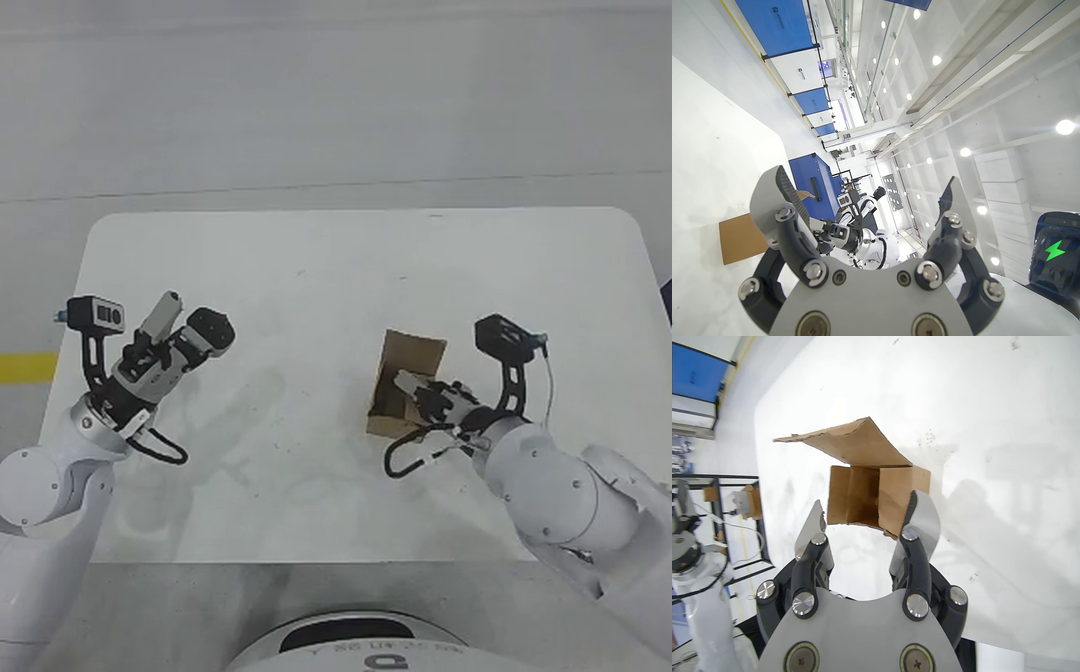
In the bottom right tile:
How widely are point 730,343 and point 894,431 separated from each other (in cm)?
343.3

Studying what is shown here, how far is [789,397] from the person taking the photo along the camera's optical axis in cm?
41.5

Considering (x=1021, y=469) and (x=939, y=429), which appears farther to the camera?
(x=939, y=429)

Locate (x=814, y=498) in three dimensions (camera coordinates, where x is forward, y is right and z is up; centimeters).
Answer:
(37.7, -12.8, -0.2)

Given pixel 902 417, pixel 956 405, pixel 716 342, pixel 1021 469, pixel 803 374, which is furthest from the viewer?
pixel 716 342

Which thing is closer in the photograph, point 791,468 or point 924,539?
point 924,539

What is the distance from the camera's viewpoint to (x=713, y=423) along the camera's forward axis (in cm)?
302.7

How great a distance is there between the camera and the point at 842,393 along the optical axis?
30.3 centimetres

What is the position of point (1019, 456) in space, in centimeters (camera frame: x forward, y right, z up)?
(15.5, 16.8, 4.4)

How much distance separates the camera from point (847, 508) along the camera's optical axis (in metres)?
0.208

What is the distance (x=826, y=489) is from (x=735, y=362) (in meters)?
3.488

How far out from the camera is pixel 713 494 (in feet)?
3.415

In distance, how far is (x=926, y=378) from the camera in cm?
20.8

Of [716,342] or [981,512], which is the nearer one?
[981,512]

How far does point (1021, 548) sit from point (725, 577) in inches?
20.61

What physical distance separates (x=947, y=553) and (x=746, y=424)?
2.915 meters

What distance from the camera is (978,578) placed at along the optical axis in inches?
7.30

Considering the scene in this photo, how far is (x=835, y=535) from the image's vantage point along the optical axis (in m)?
0.340

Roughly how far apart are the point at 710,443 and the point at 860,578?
4.753 m

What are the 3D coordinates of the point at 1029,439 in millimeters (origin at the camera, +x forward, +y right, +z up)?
(148, 176, 62)

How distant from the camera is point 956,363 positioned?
7.21 inches

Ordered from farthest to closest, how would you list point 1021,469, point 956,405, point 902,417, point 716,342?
point 716,342, point 902,417, point 956,405, point 1021,469

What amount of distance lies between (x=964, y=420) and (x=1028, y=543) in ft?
0.530
